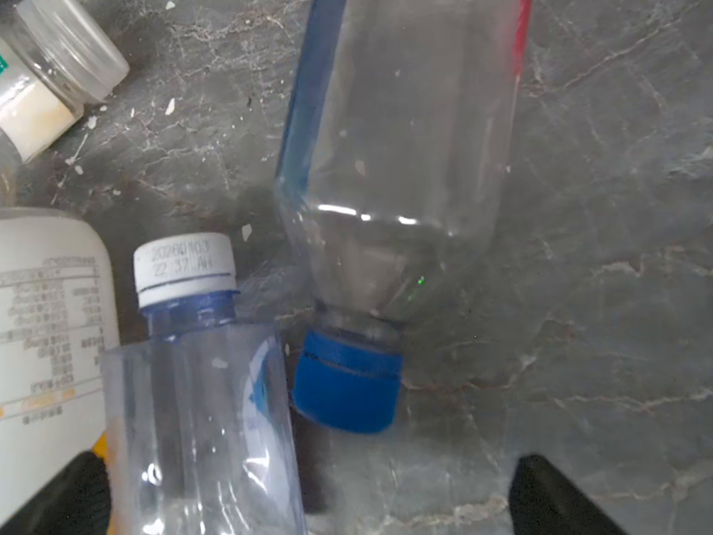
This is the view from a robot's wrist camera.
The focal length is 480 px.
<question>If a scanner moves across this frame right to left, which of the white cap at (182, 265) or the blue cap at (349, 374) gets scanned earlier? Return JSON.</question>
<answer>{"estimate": "the blue cap"}</answer>
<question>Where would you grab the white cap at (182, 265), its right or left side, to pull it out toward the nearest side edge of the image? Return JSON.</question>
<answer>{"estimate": "left"}</answer>
